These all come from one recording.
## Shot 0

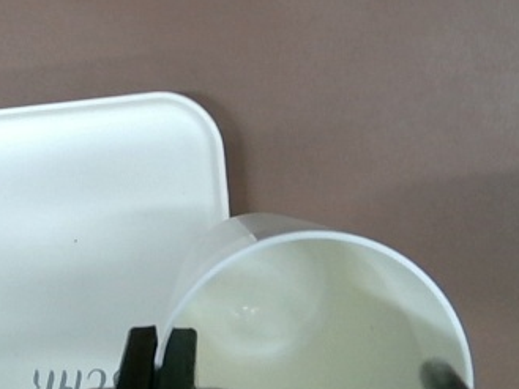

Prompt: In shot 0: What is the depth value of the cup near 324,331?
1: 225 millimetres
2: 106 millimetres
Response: 1

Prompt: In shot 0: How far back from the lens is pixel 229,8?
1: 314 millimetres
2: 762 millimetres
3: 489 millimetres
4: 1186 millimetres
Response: 1

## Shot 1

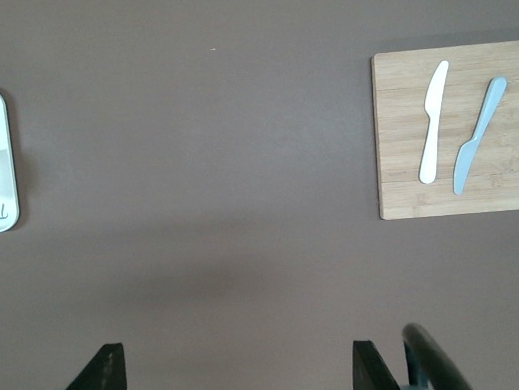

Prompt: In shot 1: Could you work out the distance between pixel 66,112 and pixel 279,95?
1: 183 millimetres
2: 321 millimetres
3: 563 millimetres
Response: 2

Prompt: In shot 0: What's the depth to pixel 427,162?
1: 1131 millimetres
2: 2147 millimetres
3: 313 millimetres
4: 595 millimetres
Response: 3

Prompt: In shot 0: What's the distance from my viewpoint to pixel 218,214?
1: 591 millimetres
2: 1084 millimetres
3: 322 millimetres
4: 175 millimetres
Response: 3

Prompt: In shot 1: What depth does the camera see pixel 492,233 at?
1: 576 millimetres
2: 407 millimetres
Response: 1

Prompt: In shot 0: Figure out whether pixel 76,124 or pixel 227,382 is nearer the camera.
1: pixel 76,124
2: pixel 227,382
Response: 2

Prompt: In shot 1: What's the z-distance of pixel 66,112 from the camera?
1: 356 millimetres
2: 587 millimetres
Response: 2

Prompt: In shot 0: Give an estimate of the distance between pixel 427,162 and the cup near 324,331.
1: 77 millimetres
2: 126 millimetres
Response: 2

